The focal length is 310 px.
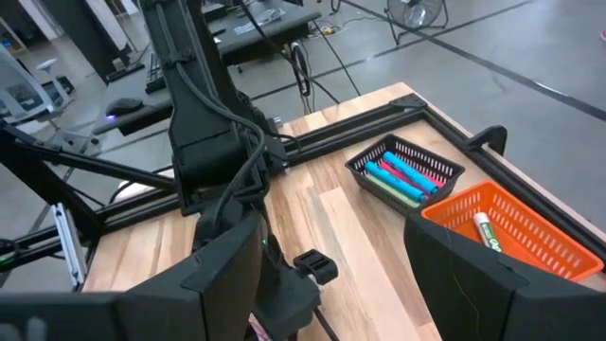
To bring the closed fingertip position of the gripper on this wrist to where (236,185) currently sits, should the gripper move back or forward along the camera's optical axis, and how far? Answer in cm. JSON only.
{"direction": "forward", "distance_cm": 13.9}

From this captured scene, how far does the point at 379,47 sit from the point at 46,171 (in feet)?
10.111

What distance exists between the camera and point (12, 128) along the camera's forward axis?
48.0cm

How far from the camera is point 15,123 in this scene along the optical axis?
263.3 cm

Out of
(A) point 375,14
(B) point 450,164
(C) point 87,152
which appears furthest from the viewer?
(A) point 375,14

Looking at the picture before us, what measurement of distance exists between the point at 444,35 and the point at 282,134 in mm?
2927

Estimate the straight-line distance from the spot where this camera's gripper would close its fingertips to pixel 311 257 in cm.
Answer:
28.6

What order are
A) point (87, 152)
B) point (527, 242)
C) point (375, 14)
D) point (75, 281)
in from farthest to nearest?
point (375, 14) > point (87, 152) > point (75, 281) > point (527, 242)

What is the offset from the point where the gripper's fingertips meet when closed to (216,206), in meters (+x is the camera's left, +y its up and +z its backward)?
(0.078, -0.008, -0.127)

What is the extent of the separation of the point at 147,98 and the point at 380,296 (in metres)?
0.916

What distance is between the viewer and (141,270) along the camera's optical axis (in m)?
0.534

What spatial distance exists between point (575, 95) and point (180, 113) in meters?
2.413

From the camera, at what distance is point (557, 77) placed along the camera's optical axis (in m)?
2.040

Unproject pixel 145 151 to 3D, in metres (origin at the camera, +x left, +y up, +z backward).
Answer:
(1.377, 0.181, -2.657)

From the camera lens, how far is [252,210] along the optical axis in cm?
26.9

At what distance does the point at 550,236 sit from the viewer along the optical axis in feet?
1.151

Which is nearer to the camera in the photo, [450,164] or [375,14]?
[450,164]

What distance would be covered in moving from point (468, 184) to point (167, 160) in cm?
237.2

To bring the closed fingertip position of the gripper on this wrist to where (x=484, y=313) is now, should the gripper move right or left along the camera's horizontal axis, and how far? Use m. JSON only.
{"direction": "right", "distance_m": 0.029}

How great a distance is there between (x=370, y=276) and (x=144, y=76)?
3.711 feet

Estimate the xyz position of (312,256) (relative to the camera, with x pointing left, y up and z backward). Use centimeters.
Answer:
(-1.1, -10.4, -38.0)

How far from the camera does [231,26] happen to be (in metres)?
1.084

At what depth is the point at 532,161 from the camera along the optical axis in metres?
1.568

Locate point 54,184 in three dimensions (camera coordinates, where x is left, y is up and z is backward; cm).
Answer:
(44.3, -2.2, -54.0)

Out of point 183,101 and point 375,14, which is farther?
point 375,14

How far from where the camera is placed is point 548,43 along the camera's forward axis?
2385mm

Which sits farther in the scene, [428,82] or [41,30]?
[41,30]
